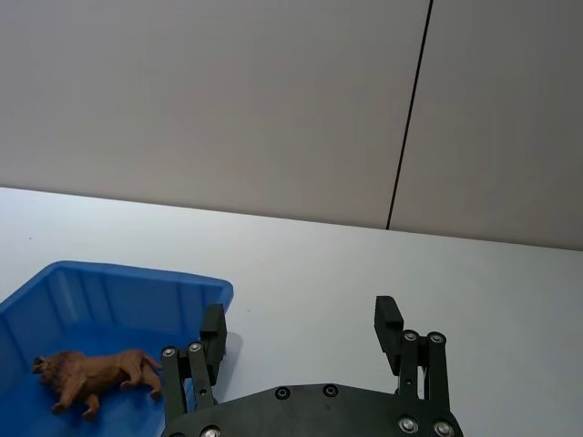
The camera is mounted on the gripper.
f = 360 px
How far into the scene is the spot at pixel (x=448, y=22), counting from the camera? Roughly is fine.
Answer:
43 centimetres
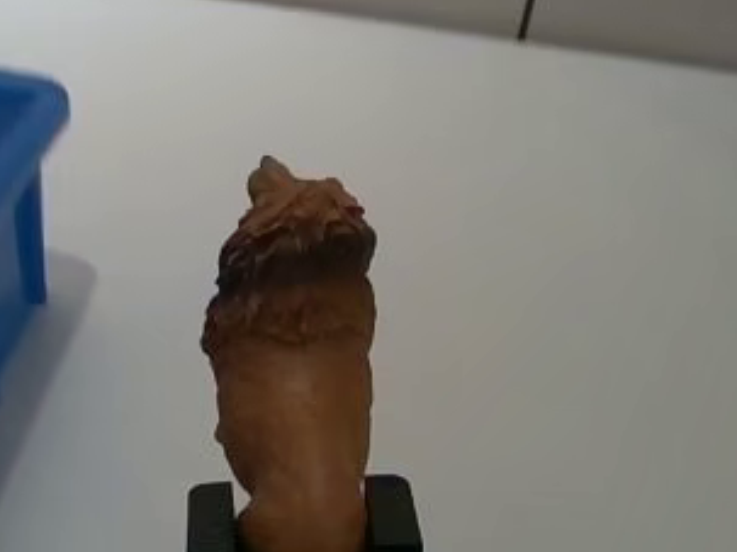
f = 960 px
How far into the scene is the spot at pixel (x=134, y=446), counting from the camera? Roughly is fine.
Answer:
27 centimetres
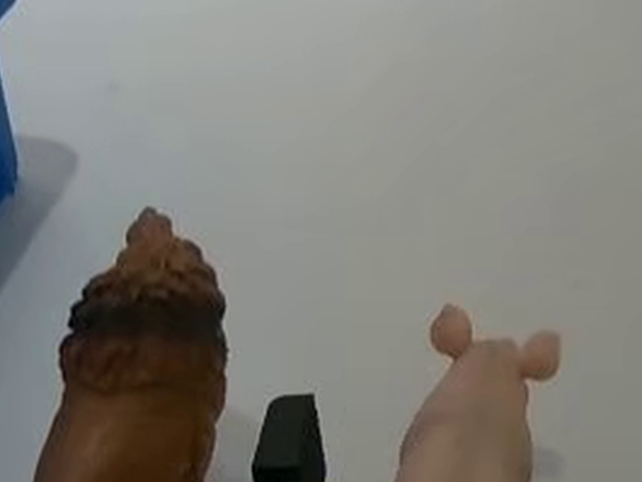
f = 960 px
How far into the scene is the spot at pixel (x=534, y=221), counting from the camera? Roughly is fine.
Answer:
32 centimetres
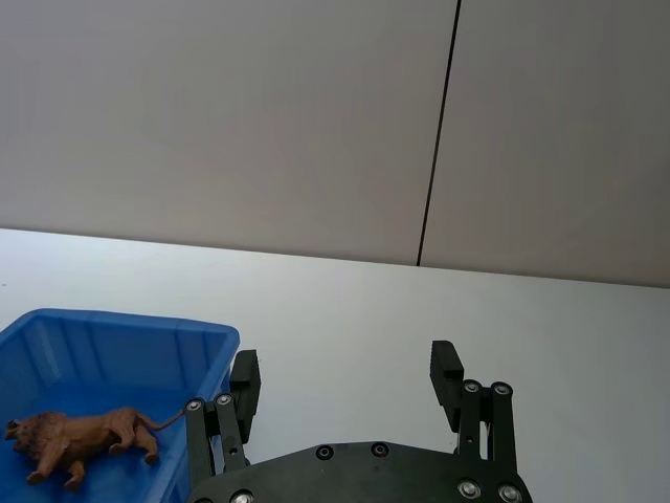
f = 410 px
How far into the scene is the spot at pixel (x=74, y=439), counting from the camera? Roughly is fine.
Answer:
29 centimetres
